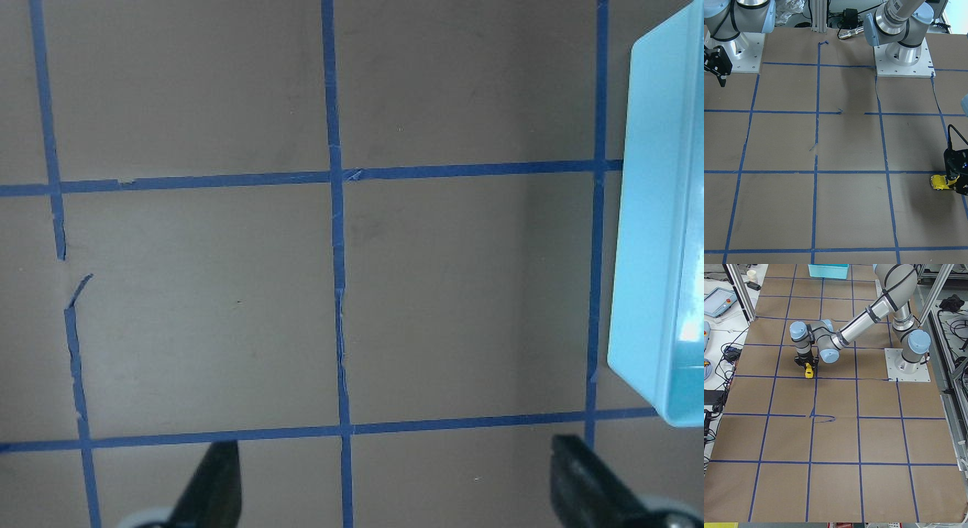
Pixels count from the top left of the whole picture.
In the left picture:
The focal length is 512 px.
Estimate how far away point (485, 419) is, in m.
0.494
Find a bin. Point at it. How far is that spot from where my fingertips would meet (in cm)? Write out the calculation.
Where the fingertips would meet: at (391, 448), depth ≈ 16.0 cm
Bin: at (644, 220), depth ≈ 42.2 cm
Forward = object depth − fingertip depth = 42.2 − 16.0 = 26.2 cm
Right of the fingertips ≈ 22.8 cm
Down from the fingertips ≈ -9.4 cm
Distance = √(forward² + right² + down²) = √(26.2² + 22.8² + (-9.4)²) = 36.0 cm
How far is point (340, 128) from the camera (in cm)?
44.7
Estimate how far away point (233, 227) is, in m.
0.456
